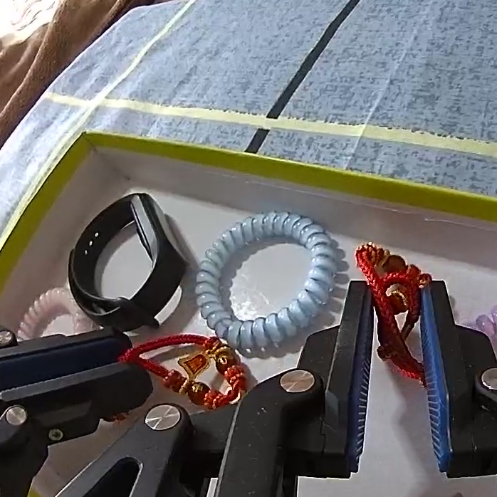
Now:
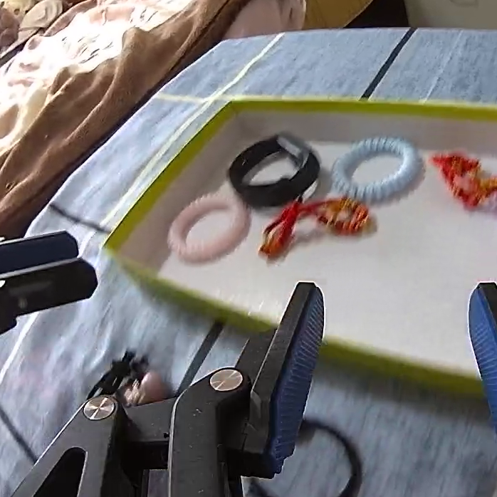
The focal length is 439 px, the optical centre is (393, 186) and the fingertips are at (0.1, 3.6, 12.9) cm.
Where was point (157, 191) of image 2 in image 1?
[8, 263]
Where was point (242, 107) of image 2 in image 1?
[100, 142]
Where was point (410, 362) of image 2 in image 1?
out of view
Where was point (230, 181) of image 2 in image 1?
[68, 278]
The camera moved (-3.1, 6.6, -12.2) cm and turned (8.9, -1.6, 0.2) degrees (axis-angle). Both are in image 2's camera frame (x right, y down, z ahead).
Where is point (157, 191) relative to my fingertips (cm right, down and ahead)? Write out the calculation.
Same point in image 1: (8, 263)
Lens distortion: too large to triangulate
Depth ≈ 25.7 cm
Right of the camera ≈ -15.4 cm
Down from the camera ≈ 0.3 cm
From the fingertips = (right, down, depth) − fingertips = (-15.4, 0.3, 25.7) − (0.1, 3.6, 12.9) = (-15.5, -3.3, 12.8) cm
Between the fingers? no
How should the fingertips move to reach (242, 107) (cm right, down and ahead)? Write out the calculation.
Same point in image 1: (100, 142)
Lens distortion: too large to triangulate
Depth ≈ 31.2 cm
Right of the camera ≈ -11.3 cm
Down from the camera ≈ -5.9 cm
From the fingertips = (right, down, depth) − fingertips = (-11.3, -5.9, 31.2) − (0.1, 3.6, 12.9) = (-11.4, -9.5, 18.3) cm
Between the fingers? no
